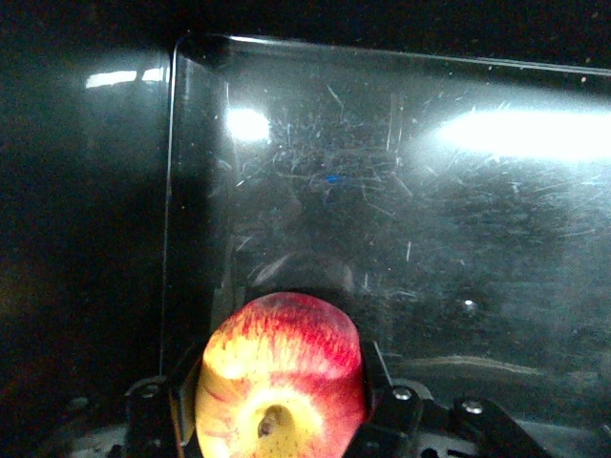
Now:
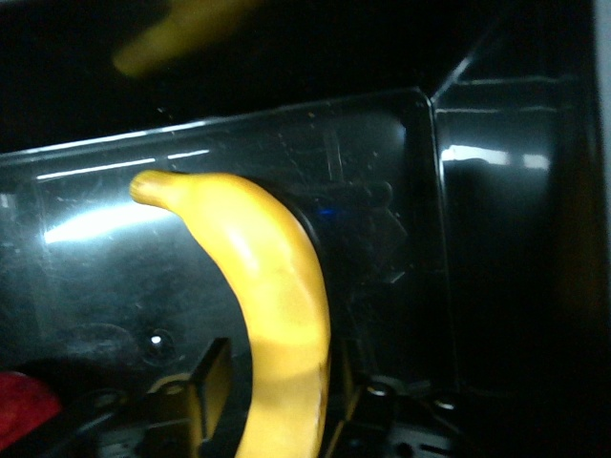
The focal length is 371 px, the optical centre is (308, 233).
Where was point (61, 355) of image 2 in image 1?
[351, 292]
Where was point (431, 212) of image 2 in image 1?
out of view
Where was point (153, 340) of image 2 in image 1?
[464, 302]
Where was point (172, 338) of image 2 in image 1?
[487, 305]
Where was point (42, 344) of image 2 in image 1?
[333, 276]
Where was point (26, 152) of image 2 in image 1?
[391, 54]
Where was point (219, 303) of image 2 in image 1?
[555, 283]
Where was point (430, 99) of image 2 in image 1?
out of view
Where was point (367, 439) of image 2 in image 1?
on the gripper
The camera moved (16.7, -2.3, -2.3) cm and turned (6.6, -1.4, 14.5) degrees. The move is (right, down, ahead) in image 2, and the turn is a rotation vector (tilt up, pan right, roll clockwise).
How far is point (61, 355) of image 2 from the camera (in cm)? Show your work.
In image 1: (351, 292)
Lens distortion: small
Without the rotation = (351, 292) rotated by (-6.6, 1.4, -14.5) degrees = (381, 322)
Shift in x = 381 - 61 = 320 px
Pixels from centre = 381 - 308 = 73 px
Depth = (focal length × move right - pixels from centre × move ahead) / shift = (371 × 16.7 - 73 × (-2.3)) / 320 = (6195.7 - (-167.9)) / 320 = 6363.6 / 320 = 19.9 cm
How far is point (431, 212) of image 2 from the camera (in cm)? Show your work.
In image 1: out of view, so can't triangulate
Depth ≈ 17.2 cm
